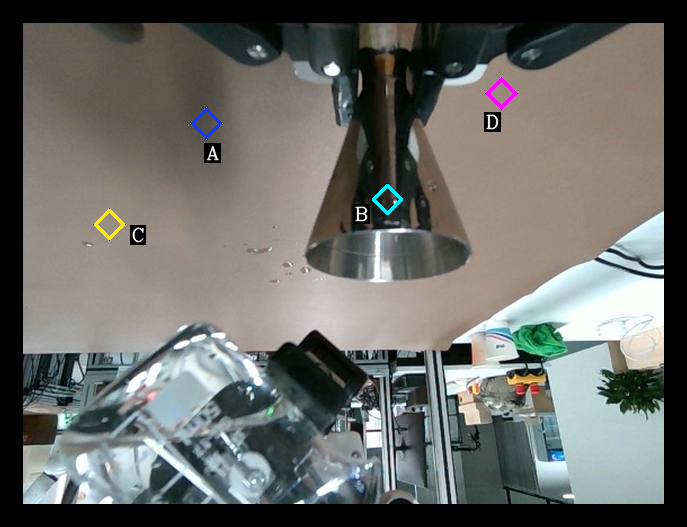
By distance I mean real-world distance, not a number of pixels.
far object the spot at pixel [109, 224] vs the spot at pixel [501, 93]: The spot at pixel [109, 224].
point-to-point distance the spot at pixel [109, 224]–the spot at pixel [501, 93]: 42.3 cm.
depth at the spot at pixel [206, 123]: 33.7 cm.
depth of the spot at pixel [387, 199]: 10.3 cm.
